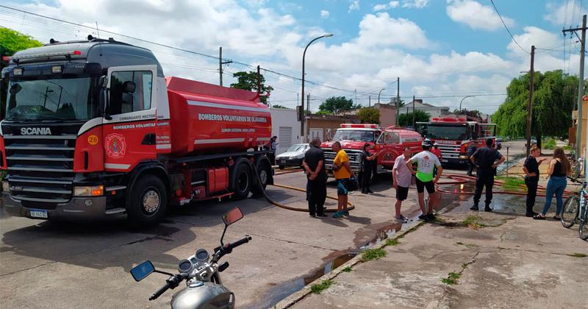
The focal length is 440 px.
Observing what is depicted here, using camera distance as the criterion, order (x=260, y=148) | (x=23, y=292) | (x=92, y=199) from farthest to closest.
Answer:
(x=260, y=148) → (x=92, y=199) → (x=23, y=292)

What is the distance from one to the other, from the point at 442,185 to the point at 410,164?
7.76 meters

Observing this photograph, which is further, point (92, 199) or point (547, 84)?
point (547, 84)

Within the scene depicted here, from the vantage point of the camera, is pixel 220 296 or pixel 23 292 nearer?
pixel 220 296

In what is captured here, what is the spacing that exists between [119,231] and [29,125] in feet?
7.93

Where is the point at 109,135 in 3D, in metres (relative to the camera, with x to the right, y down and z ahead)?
(-3.22, -0.33, 7.60)

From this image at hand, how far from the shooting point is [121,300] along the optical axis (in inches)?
195

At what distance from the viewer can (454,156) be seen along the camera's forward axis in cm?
2336

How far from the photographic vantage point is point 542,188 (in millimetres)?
14773

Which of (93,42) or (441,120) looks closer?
(93,42)

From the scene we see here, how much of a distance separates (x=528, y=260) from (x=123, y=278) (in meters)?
5.89

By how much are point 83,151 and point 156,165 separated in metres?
1.58

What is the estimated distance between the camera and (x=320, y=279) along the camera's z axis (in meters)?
5.71

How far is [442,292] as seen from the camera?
535 centimetres

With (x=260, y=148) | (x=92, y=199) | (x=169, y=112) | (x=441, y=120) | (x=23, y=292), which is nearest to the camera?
(x=23, y=292)

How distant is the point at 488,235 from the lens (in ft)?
27.5

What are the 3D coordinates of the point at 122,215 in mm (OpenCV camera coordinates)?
(-3057, 1080, 7766)

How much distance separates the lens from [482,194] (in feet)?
47.1

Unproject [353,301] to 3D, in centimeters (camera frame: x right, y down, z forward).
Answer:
(69, 170, 504)

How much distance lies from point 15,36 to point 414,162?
14111 millimetres

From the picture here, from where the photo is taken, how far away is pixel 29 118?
761 centimetres

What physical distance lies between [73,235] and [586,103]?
927 inches

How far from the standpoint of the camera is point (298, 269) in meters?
6.39
